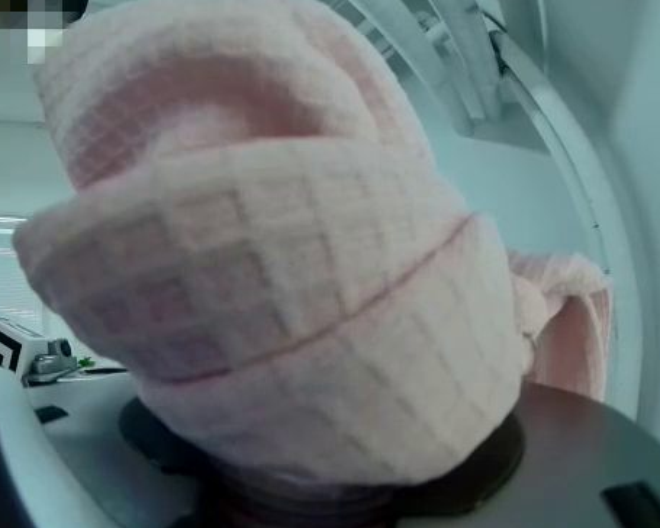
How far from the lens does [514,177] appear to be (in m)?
0.89

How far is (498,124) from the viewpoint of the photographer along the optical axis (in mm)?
893

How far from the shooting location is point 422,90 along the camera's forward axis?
1.15 meters

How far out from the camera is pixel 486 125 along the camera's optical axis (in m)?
0.94

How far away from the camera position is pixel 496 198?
96.2 cm

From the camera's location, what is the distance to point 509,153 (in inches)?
34.72

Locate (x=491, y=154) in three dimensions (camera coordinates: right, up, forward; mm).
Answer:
(873, 562, 951)

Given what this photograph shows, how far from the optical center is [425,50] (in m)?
0.56

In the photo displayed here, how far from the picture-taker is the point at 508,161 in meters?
0.90

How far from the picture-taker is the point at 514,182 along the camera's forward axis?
891 millimetres
